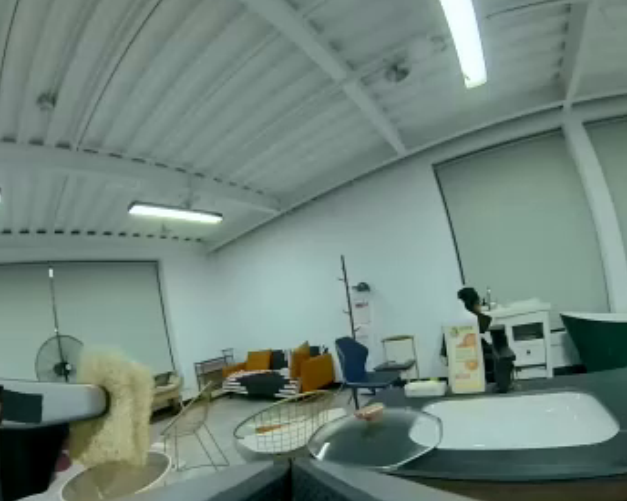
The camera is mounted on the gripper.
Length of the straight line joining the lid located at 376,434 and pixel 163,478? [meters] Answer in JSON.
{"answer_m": 1.18}
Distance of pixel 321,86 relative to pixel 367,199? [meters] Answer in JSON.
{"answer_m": 1.72}
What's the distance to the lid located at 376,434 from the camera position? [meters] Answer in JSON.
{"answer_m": 0.54}
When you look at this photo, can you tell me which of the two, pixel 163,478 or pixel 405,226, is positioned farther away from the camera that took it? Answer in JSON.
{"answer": "pixel 405,226"}
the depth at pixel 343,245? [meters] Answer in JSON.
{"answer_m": 3.87}
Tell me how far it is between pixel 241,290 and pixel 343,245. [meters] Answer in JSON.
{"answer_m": 2.06}
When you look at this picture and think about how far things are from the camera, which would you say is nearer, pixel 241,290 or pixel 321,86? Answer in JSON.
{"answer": "pixel 321,86"}
